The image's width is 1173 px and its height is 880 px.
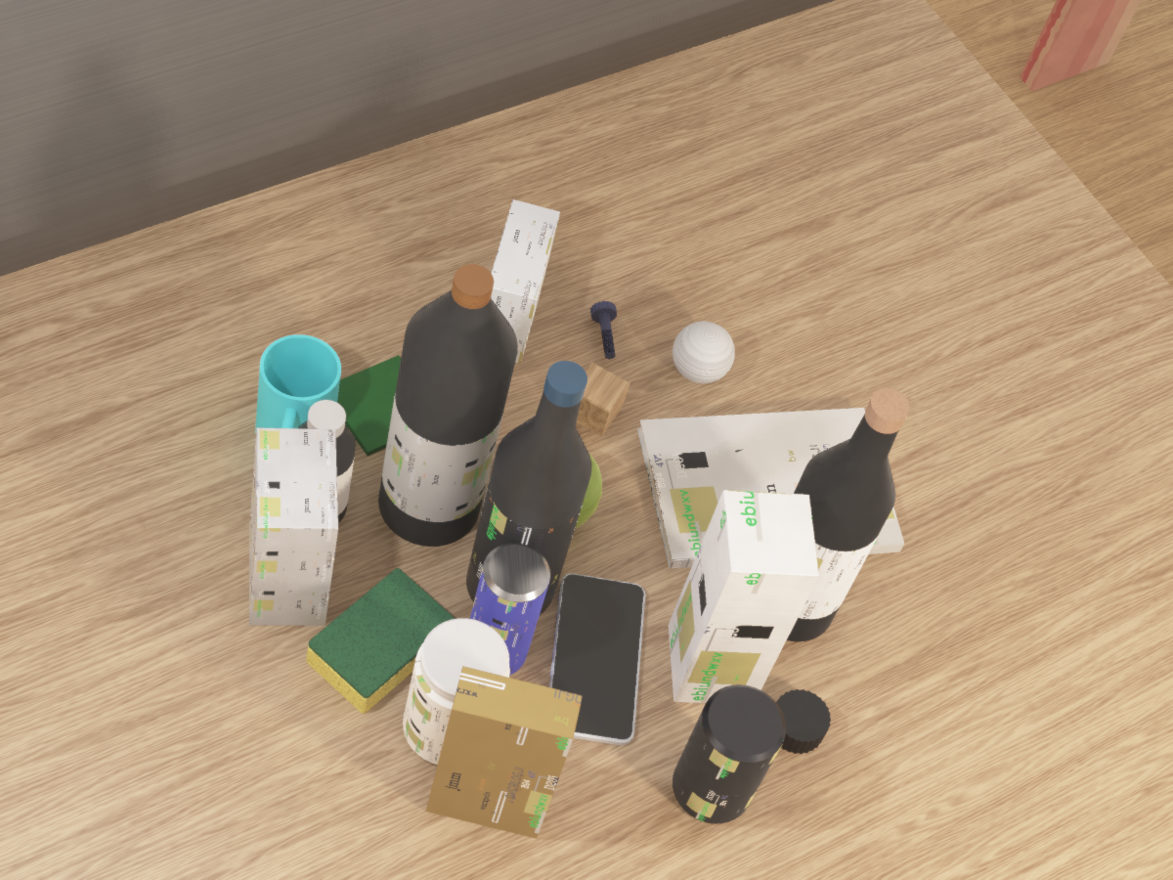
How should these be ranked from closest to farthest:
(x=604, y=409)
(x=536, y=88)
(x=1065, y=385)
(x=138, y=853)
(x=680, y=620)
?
(x=138, y=853) < (x=680, y=620) < (x=604, y=409) < (x=1065, y=385) < (x=536, y=88)

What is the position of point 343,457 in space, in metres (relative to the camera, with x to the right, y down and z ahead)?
(-0.197, 0.014, 1.719)

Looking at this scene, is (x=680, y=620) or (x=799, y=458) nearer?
(x=680, y=620)

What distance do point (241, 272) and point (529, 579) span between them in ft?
1.549

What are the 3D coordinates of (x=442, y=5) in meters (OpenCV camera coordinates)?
(-0.136, -0.411, 2.008)

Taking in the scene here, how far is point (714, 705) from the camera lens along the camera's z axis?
63.91 inches

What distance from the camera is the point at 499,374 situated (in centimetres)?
162.3

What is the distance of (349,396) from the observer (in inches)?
73.47

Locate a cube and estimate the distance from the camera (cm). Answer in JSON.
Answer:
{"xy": [601, 399], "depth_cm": 187.0}

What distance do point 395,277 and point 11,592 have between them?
0.466 meters

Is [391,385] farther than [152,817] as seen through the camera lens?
Yes

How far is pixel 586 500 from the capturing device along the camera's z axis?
1786 millimetres

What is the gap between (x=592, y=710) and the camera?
5.683 ft

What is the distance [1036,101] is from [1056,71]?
54 mm

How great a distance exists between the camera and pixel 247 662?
1713 mm

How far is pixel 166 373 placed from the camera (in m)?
1.856

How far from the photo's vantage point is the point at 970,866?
1.719 m

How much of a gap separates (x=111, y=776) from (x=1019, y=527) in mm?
827

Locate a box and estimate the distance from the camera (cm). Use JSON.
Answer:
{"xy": [292, 526], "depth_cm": 161.2}
